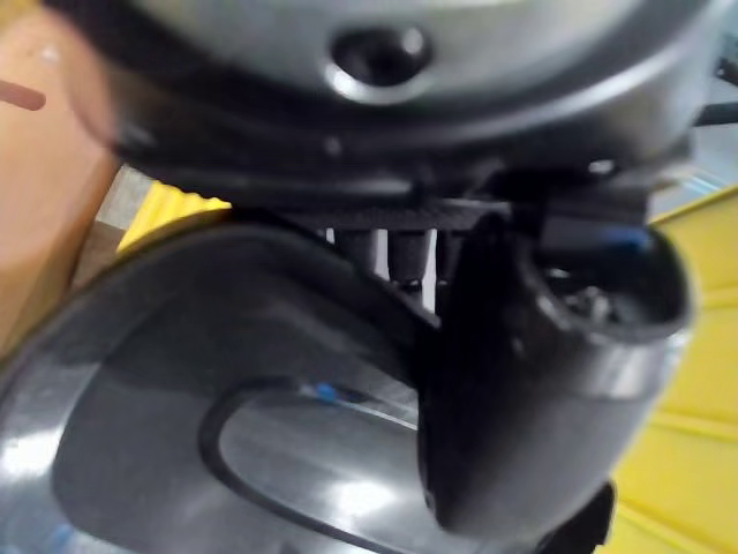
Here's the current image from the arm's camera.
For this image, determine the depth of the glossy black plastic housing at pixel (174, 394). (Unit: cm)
It's about 8.7 centimetres away.
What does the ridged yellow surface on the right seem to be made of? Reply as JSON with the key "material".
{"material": "plastic"}
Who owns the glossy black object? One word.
Unknown
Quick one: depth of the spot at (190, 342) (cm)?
Approximately 8.1 centimetres.
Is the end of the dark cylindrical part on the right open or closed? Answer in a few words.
Open at the top
